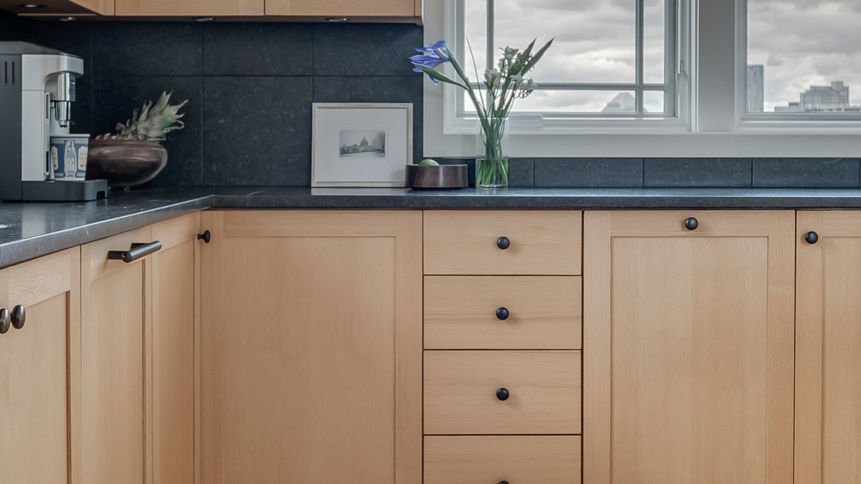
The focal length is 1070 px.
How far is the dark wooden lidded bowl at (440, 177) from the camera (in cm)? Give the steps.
Endpoints: (405, 175), (467, 175)
Physical size ≈ 16.6 cm
Size in the image = 467 - 405 = 62 px
Distance = focal length · physical size / size in the image = 1070 · 16.6 / 62 = 286.5 cm
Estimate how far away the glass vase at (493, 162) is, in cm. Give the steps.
Endpoints: (502, 120), (502, 191)
Physical size ≈ 19.9 cm
Size in the image = 191 - 120 = 71 px
Distance = focal length · physical size / size in the image = 1070 · 19.9 / 71 = 299.9 cm
